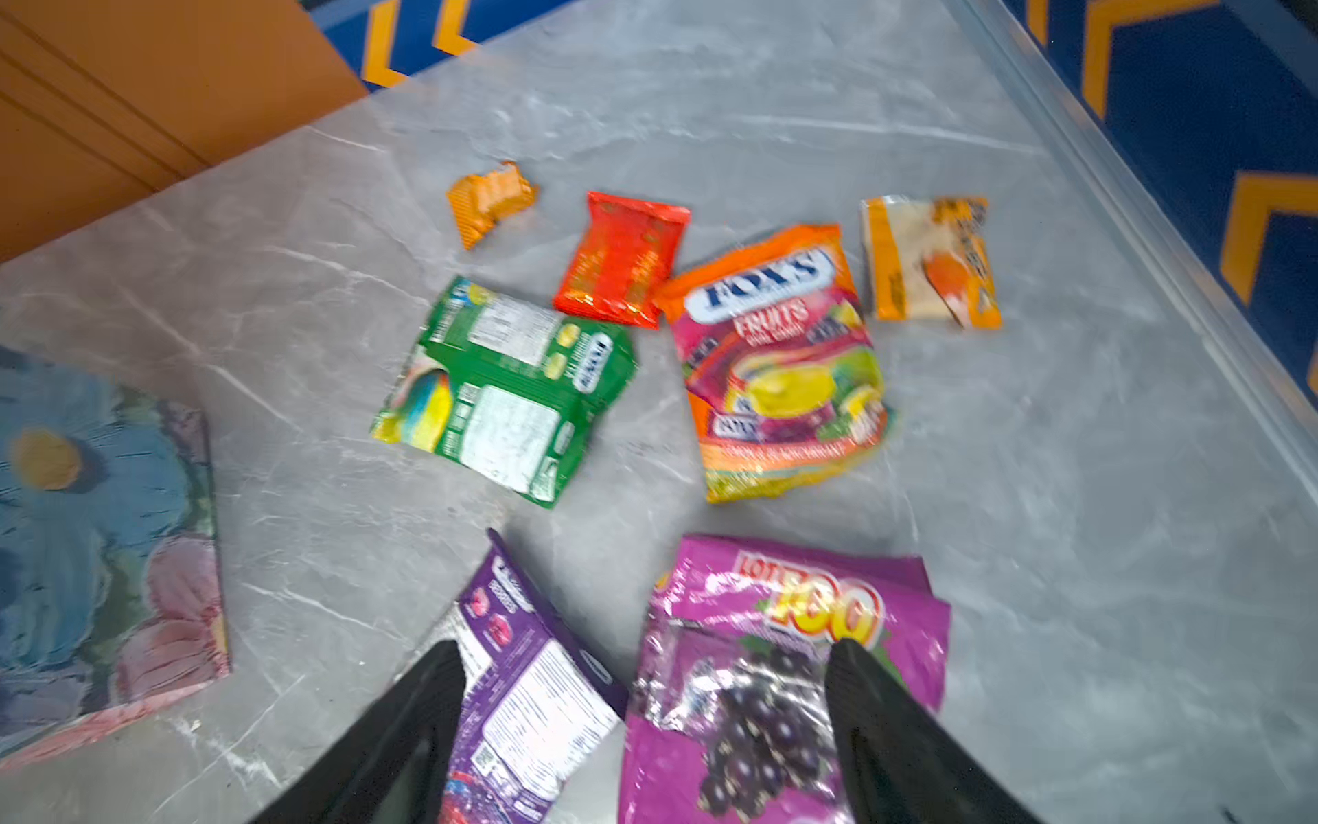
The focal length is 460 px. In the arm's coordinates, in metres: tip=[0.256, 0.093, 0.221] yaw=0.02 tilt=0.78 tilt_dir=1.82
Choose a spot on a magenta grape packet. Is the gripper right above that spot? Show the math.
Magenta grape packet: at (785, 620)
Where the gripper would land: (705, 591)
Error right in the image ≈ 0.040 m
Error up in the image ≈ -0.013 m
Image right, in the arm's axes = (cos(yaw), sin(yaw)) = (cos(0.02), sin(0.02)) = (1.000, 0.020)
Image up, in the arm's axes = (-sin(yaw), cos(yaw)) = (-0.020, 1.000)
Move = error right × image right + error up × image up = 0.040 × (1.000, 0.020) + (-0.013) × (-0.020, 1.000) = (0.040, -0.012) m
New position = tip + move = (0.256, 0.093) + (0.040, -0.012) = (0.296, 0.081) m
Distance to move = √(0.040² + (-0.012)²) = 0.042 m
Lined up (within 0.02 m)? 0.042 ≥ 0.02, so no
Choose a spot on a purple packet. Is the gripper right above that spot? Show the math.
Purple packet: at (526, 684)
Where the gripper would land: (705, 591)
Error right in the image ≈ -0.107 m
Error up in the image ≈ -0.051 m
Image right, in the arm's axes = (cos(yaw), sin(yaw)) = (cos(0.02), sin(0.02)) = (1.000, 0.020)
Image up, in the arm's axes = (-sin(yaw), cos(yaw)) = (-0.020, 1.000)
Move = error right × image right + error up × image up = -0.107 × (1.000, 0.020) + (-0.051) × (-0.020, 1.000) = (-0.106, -0.053) m
New position = tip + move = (0.256, 0.093) + (-0.106, -0.053) = (0.150, 0.040) m
Distance to move = √((-0.106)² + (-0.053)²) = 0.119 m
Lined up (within 0.02 m)? 0.119 ≥ 0.02, so no
